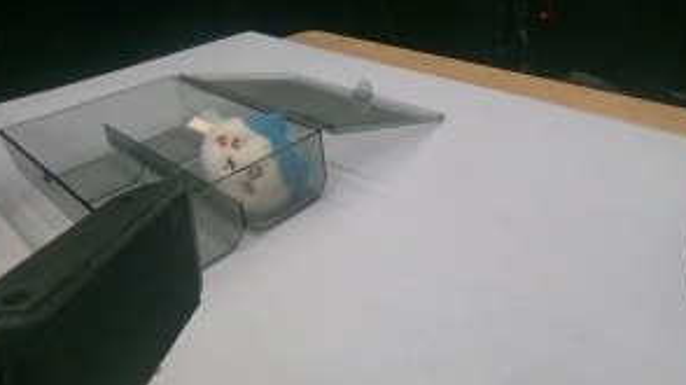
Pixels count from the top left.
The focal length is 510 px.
- If this photo were printed and then turned round through a half circle, which side would the box located at <122, 141> be on, right or left?
- Right
- If the image centre were the origin and the x-axis pointed left, would the box located at <122, 141>'s x value be negative or positive?
- Positive
